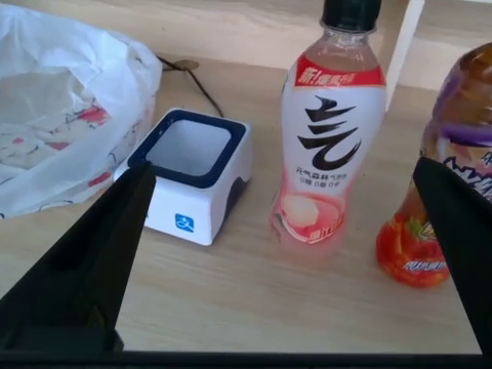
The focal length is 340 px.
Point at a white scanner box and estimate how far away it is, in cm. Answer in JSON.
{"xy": [190, 174], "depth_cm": 29.4}
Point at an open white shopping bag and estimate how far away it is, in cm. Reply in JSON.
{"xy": [28, 113], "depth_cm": 46.5}
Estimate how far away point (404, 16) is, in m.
0.418
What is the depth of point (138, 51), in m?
0.465
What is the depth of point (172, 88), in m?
0.540
